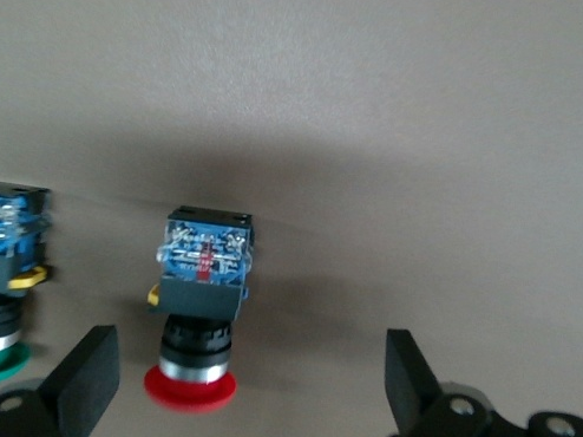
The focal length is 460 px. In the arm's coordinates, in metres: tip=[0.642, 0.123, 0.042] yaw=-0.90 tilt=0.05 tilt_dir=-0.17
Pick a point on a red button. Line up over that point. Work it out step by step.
Red button: at (202, 302)
Where the gripper would land: (258, 297)
Gap right in the picture ~ -0.021 m
Gap up in the picture ~ 0.009 m
Picture right, in the arm's axes = (cos(yaw), sin(yaw)) = (cos(-0.90), sin(-0.90)) = (0.622, -0.783)
Picture up, in the arm's axes = (-sin(yaw), cos(yaw)) = (0.783, 0.622)
Move = gap right * picture right + gap up * picture up = -0.021 * (0.622, -0.783) + 0.009 * (0.783, 0.622) = (-0.006, 0.022) m
Goal = tip + move = (0.642, 0.123) + (-0.006, 0.022) = (0.636, 0.145) m
Length of the move = sqrt((-0.006)**2 + 0.022**2) = 0.023 m
Lined up already (within 0.02 m)? 0.023 >= 0.02, so no
